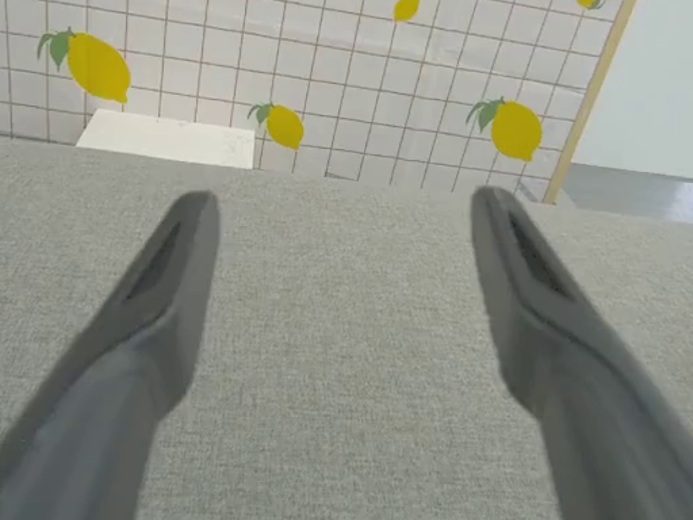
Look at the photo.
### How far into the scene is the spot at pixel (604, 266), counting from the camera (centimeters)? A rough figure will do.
40 centimeters.

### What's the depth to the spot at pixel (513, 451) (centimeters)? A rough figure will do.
26 centimeters.

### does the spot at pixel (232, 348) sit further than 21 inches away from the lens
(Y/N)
N.

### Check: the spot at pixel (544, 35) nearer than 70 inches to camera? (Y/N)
Y.

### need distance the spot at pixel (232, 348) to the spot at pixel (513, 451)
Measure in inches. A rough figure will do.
5 inches.

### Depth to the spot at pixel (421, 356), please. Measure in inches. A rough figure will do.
12 inches.

